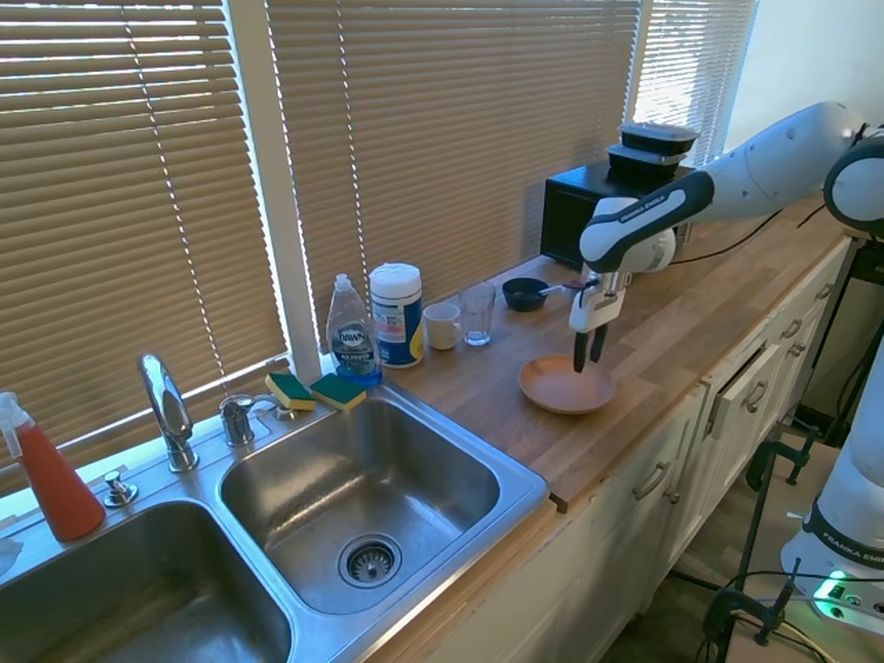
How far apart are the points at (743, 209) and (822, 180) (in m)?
0.098
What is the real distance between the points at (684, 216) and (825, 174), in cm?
17.5
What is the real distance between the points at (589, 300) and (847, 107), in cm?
47.0
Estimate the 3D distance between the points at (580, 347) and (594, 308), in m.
0.084
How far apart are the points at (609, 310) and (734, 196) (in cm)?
39.1
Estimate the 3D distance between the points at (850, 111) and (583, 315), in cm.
49.2
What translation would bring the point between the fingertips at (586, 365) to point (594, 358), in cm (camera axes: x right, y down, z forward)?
2.5, -1.3, 2.9
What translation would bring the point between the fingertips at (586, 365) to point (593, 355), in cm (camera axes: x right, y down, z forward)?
2.3, -1.9, 3.0
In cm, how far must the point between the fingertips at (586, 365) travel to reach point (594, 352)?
4.4
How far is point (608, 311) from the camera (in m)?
1.132
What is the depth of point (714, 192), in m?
0.790
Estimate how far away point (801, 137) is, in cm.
69.6
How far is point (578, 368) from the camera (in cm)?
112.4
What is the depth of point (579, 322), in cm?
104.6
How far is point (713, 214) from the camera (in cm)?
80.8
